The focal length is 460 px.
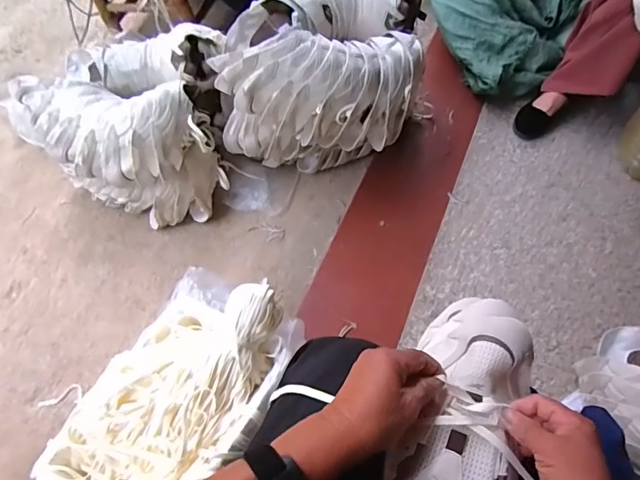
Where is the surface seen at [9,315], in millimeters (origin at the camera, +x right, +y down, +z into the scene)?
(-678, 173, 1069)

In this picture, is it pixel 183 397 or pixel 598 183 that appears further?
pixel 598 183

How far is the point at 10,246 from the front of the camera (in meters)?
1.191

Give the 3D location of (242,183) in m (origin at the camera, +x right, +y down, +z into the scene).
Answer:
(-0.186, -0.133, 1.166)

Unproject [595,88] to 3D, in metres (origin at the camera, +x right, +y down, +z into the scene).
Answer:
(0.675, -0.368, 1.089)

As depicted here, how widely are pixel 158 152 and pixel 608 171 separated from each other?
1.078 m

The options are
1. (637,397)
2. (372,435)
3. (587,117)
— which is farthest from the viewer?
(587,117)

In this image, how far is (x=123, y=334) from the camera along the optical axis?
3.289 feet

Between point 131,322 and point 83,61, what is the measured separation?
26.05 inches

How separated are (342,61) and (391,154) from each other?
310 millimetres

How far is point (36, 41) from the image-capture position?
1.648 m

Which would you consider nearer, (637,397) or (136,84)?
(637,397)

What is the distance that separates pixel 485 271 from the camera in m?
0.975

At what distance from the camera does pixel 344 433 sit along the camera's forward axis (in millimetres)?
334

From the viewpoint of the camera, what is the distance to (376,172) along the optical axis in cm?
112.8

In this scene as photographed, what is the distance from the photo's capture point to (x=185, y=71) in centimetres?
102.6

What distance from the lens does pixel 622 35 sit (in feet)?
3.261

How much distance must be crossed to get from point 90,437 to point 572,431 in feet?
2.246

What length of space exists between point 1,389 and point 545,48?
1.510 metres

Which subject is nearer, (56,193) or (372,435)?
(372,435)

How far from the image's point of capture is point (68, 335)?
1.013 metres

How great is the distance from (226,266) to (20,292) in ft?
1.552

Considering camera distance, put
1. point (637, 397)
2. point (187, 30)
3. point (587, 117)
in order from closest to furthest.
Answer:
point (637, 397), point (187, 30), point (587, 117)
